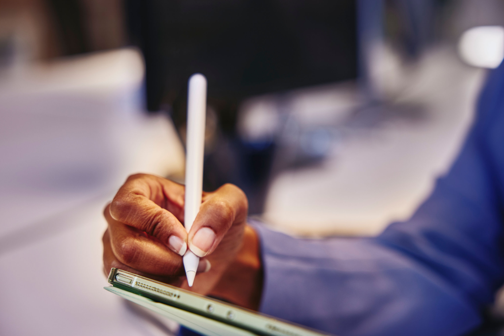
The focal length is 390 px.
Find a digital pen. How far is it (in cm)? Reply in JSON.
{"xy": [193, 161], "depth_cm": 20.4}
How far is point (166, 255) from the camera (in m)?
0.177
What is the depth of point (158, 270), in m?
0.176
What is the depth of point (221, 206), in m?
0.192
